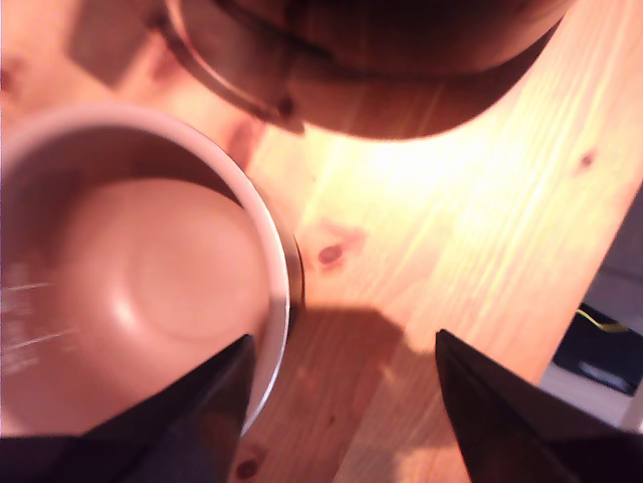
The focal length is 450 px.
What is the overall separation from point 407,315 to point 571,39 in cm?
20.0

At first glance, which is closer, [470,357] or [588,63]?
[470,357]

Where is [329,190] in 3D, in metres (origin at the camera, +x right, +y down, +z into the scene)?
(0.003, -0.033, 0.304)

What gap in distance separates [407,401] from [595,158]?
0.632 ft

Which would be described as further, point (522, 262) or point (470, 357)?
point (522, 262)

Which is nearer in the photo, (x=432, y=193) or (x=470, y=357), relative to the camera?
(x=470, y=357)

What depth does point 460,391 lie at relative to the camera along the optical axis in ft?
0.358

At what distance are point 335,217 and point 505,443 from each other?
8.79 inches

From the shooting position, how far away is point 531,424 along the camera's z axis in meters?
0.081

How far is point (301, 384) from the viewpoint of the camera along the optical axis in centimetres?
30.8

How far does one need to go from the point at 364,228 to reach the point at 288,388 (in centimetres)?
12.0

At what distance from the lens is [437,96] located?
0.966ft

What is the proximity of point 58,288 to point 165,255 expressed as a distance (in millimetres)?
64

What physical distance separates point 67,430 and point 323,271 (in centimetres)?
16.6

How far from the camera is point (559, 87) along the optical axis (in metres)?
0.284

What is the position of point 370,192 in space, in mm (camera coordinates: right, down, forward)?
(30, -31, 300)

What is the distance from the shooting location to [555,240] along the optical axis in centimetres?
28.4

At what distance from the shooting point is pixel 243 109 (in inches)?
12.29

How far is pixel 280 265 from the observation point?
0.196 meters

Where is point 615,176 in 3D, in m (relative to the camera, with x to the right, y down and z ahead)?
(0.178, -0.039, 0.280)

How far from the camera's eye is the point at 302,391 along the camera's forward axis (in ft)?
1.011
